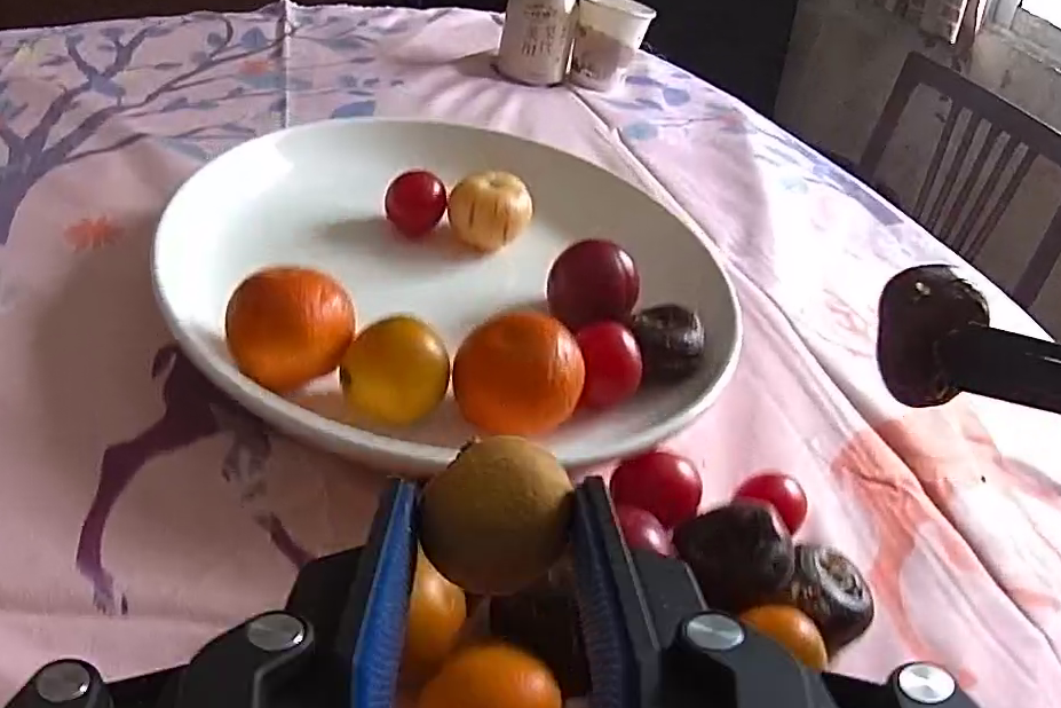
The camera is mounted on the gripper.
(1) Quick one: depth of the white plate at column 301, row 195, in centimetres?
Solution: Its depth is about 34.7cm.
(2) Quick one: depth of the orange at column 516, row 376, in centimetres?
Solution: Its depth is about 23.4cm.
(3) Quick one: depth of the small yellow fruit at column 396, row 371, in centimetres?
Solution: Its depth is about 23.0cm.
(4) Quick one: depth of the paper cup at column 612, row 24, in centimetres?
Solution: Its depth is about 59.1cm.
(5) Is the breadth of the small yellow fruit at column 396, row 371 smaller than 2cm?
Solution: Nope
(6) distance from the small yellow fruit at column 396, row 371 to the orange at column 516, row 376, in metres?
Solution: About 0.040m apart.
